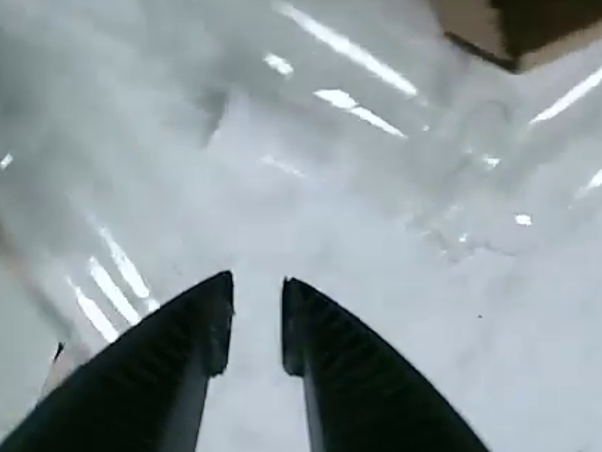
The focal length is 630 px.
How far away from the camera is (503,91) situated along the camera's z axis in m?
0.22

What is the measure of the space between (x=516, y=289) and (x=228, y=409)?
0.12m

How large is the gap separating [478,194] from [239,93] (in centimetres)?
9.4

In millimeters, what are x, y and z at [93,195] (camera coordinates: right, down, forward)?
(-70, -10, 211)

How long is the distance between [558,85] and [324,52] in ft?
0.27

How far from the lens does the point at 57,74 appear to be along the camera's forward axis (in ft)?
0.64

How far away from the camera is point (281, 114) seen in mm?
210

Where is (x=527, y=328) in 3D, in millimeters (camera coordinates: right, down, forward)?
(91, 41, 254)

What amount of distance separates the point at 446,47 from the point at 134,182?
11.4cm

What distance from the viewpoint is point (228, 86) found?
8.03 inches

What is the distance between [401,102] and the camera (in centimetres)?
21.5

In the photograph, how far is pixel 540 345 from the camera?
0.26m

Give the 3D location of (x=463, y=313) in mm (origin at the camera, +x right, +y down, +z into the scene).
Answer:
(64, 34, 248)

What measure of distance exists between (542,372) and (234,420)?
0.13 m

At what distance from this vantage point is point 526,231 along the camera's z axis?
237mm

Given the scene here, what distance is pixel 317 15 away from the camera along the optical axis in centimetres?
20.0

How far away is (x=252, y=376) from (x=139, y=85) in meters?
0.12

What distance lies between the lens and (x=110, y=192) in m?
0.21
